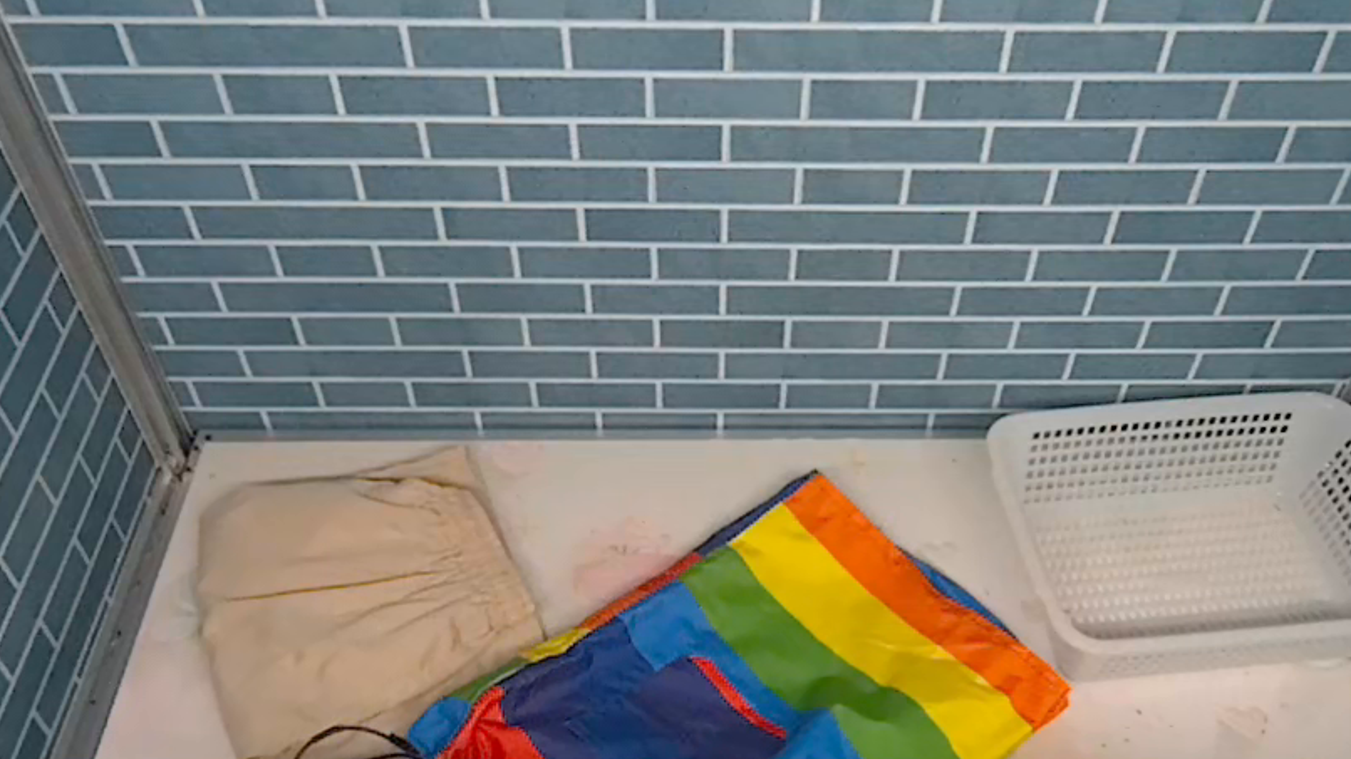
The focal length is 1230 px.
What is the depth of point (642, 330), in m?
1.180
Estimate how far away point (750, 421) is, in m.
1.276
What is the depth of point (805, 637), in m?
1.085
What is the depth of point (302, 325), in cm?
117.8
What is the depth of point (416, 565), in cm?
108.8
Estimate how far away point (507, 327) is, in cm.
117.8
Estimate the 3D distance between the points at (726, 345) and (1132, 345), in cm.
39.5
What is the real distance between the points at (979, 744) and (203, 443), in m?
0.834
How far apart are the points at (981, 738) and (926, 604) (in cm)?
14.4
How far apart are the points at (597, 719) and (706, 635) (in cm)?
13.2
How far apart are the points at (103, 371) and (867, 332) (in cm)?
72.6
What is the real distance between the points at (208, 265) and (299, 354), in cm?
11.5
